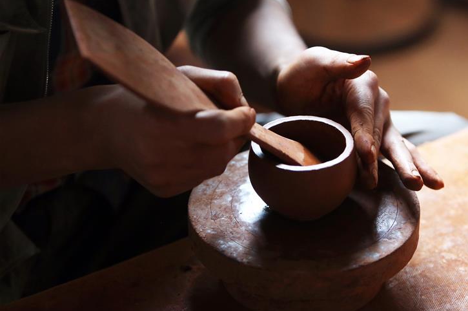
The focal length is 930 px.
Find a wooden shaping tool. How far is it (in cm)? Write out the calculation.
Location: (157, 75)
Edge pixels: (64, 5), (316, 163)
Apparent span = √((316 − 64)² + (163 − 5)²) = 297 px
Physical span ≈ 24.0 cm
Depth = focal length × physical span ÷ apparent span = 930 × 24.0 ÷ 297 = 75.2 cm
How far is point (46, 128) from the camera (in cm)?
80.9
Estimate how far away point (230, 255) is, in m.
0.806
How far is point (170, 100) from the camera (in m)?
0.743
